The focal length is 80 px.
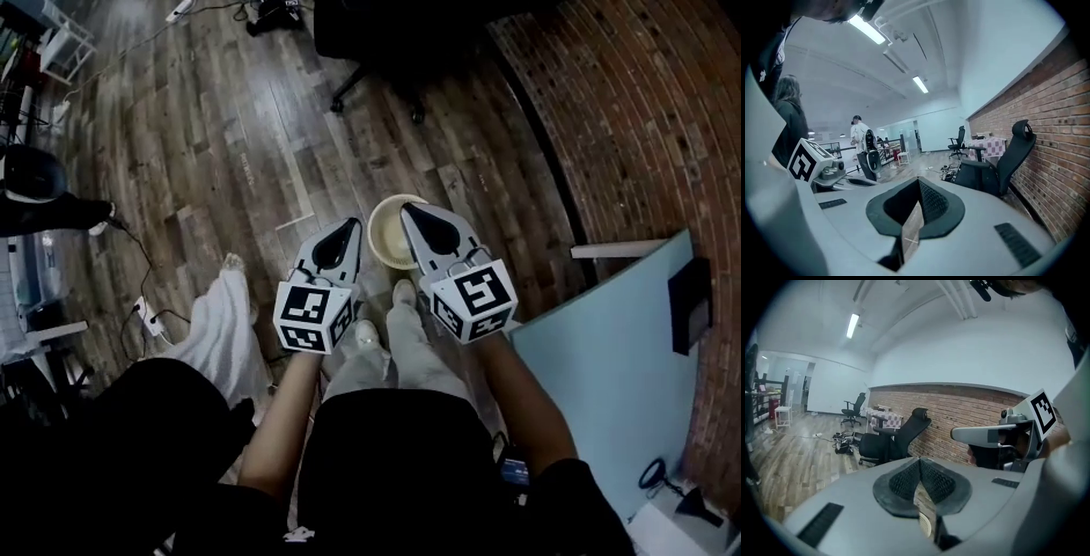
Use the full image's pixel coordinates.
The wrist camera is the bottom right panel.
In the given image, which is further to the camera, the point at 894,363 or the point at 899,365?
the point at 894,363

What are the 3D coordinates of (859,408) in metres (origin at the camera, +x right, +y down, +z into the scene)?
(-1.948, -0.296, 2.364)

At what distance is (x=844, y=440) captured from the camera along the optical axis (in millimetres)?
1205

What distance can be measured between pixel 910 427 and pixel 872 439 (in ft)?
1.75

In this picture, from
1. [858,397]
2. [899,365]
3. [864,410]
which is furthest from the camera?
[858,397]

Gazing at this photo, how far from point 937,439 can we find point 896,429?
86.1 centimetres

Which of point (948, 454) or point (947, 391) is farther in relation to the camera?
point (947, 391)

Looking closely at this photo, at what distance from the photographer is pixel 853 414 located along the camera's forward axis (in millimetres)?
2252

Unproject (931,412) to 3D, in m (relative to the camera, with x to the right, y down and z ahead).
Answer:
(0.219, -0.074, 1.292)

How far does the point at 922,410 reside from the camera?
44.98 inches

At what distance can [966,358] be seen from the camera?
32.90 inches

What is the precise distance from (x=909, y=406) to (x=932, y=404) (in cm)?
54.2

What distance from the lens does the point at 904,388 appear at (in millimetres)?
1766

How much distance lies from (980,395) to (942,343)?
1062mm

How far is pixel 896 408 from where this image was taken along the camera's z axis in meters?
1.90

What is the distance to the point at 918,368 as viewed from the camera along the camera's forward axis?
136.4cm

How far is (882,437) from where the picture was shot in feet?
3.68

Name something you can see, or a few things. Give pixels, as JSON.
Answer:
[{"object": "bin", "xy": [924, 525]}]
